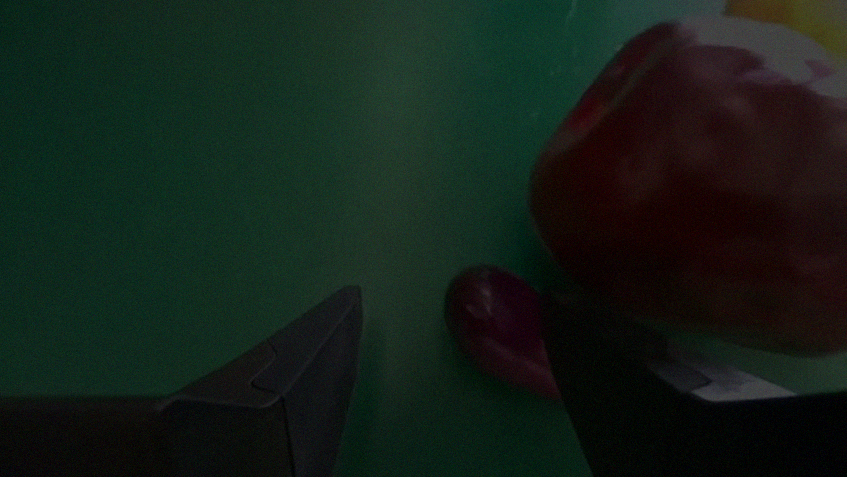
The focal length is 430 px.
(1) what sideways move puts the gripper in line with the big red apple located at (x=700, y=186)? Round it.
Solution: Roughly 4 centimetres to the right for the big red apple located at (x=700, y=186).
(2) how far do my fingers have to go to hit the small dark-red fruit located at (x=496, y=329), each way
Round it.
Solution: Should be 1 centimetre to the right, 1 centimetre down and 1 centimetre forward.
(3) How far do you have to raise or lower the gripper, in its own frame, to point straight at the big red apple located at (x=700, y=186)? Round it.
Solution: 4 centimetres up in the wrist view.
